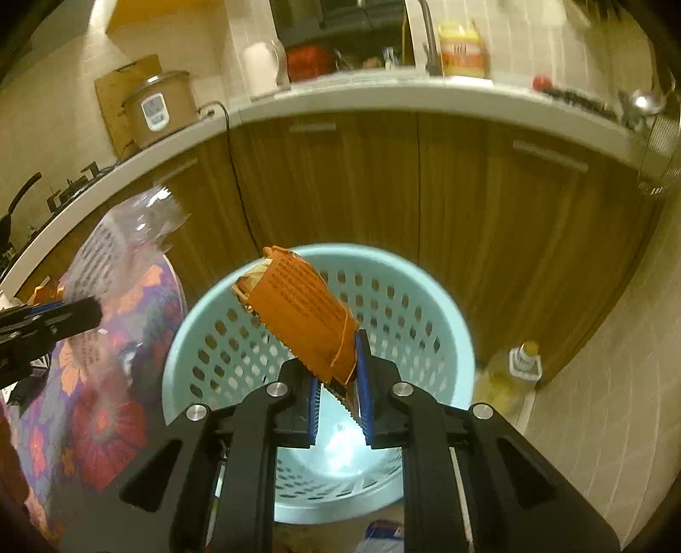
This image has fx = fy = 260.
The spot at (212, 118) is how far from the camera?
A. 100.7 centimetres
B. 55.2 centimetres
B

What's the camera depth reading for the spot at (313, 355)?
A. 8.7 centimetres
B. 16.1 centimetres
A

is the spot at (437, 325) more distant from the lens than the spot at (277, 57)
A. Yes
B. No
B

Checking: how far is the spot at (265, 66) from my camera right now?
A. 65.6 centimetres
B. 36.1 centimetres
A

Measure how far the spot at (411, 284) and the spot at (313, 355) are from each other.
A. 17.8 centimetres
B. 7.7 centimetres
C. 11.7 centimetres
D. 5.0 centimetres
A

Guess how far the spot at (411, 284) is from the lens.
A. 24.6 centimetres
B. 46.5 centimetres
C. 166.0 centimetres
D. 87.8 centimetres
A

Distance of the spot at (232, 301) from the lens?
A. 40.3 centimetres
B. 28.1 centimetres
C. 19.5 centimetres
B

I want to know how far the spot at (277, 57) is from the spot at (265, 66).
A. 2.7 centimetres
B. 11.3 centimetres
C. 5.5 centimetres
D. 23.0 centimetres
C

